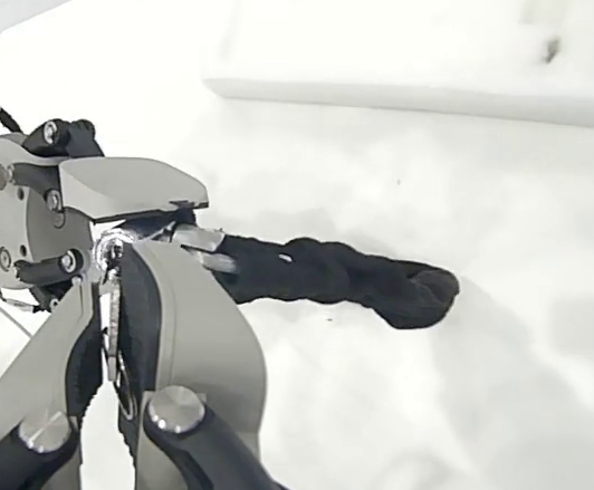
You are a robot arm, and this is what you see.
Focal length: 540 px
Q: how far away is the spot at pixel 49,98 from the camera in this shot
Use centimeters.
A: Around 63.0 cm.
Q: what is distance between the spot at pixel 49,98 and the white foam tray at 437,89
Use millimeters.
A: Around 467 mm.
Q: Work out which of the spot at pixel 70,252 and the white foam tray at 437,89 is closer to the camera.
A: The spot at pixel 70,252.
